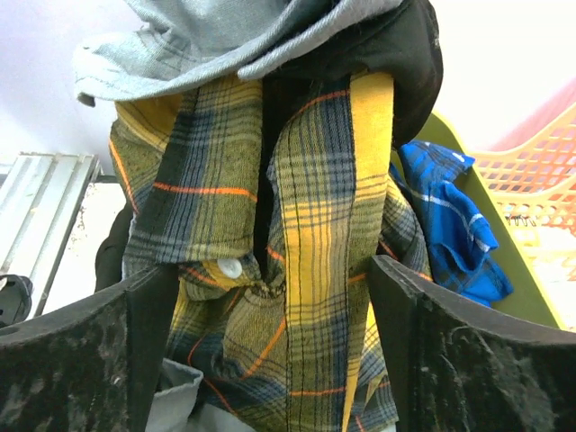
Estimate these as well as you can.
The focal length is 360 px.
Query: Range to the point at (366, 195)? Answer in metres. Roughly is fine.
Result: 0.12 metres
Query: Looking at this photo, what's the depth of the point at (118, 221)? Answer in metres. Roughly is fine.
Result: 0.21 metres
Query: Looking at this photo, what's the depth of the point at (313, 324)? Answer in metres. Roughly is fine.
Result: 0.13 metres
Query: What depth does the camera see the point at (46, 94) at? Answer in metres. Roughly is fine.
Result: 0.41 metres
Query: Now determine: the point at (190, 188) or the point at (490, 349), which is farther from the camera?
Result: the point at (190, 188)
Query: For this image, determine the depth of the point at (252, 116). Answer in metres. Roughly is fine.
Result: 0.12 metres
